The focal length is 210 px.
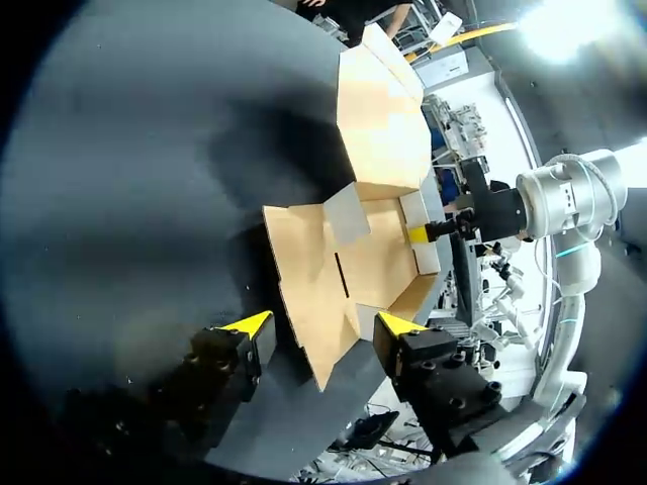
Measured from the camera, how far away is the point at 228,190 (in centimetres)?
13.0

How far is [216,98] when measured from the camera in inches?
5.08

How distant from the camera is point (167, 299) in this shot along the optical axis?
8.8 centimetres

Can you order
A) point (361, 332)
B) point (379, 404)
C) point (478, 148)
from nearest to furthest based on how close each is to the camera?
point (361, 332) → point (379, 404) → point (478, 148)

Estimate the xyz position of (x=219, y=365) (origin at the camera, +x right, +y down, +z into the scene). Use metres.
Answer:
(-0.038, 0.046, 0.060)

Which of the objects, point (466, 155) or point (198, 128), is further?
point (466, 155)

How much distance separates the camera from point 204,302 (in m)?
0.10

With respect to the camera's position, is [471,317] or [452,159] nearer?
[471,317]

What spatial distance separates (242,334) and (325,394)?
0.12m

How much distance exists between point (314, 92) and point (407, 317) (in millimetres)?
295

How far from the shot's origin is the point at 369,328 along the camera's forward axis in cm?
18.6

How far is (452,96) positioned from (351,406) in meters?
5.45

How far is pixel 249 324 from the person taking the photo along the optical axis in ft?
0.30

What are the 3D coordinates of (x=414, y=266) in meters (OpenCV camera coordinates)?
(0.148, 0.048, 0.328)

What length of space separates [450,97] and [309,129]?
5289mm

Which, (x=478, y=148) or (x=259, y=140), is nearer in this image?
(x=259, y=140)

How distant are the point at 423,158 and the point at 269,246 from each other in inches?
10.43

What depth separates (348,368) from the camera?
177 millimetres

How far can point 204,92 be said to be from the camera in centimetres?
12.0

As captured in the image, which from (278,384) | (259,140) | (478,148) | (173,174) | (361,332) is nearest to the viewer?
(173,174)

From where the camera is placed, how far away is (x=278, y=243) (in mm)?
136

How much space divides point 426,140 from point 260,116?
254 mm

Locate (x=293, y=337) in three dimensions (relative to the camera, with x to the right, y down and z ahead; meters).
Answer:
(-0.023, 0.074, 0.143)
